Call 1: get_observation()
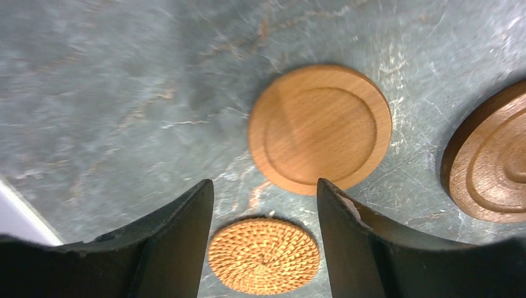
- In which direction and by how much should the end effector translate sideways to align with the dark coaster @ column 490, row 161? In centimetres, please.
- My estimate is 14.6 cm to the right.
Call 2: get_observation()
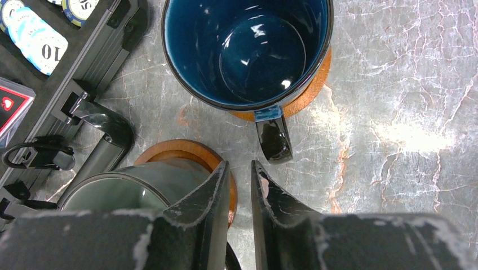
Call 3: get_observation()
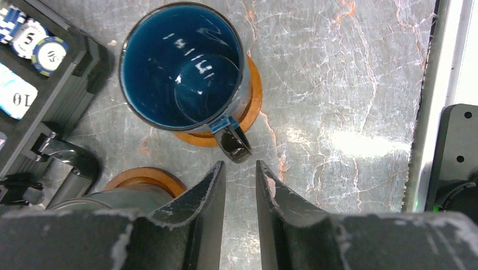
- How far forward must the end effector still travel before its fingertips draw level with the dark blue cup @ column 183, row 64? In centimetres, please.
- 10.8 cm from the fingertips.
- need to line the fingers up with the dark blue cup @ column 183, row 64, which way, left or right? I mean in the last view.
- Left, no doubt.
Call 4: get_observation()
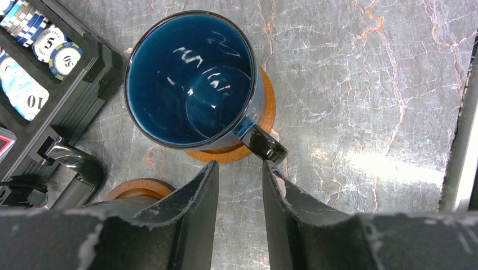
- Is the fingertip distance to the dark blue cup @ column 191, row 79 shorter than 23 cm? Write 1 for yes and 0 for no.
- 1
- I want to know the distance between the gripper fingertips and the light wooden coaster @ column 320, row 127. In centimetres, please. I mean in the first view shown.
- That's about 4.9 cm.
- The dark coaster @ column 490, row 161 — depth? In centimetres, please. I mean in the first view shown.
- Depth: 17.1 cm.
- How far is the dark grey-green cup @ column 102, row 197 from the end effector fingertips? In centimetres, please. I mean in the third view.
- It measures 10.6 cm.
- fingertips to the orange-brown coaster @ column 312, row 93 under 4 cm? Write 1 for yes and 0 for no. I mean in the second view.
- 0
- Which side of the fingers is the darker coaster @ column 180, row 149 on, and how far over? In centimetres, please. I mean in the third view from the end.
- 5.5 cm to the left, approximately.
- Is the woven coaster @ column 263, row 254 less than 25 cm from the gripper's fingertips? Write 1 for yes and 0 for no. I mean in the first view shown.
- 1
